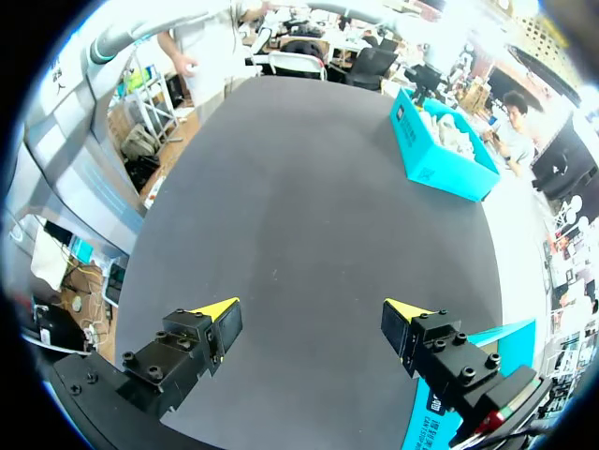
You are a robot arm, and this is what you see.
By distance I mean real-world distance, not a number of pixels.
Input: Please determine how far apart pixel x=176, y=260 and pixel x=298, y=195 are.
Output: Approx. 29.0 centimeters
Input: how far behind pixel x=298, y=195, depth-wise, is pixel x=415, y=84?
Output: Approx. 102.1 centimeters
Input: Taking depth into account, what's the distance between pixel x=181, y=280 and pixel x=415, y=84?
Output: Approx. 238.2 centimeters
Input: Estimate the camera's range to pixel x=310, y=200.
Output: Approx. 41.3 centimeters
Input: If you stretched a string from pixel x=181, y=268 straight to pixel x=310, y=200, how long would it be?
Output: Approx. 30.1 centimeters
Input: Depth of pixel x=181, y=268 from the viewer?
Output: Approx. 31.6 centimeters
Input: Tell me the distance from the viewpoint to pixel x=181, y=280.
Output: Approx. 30.5 centimeters
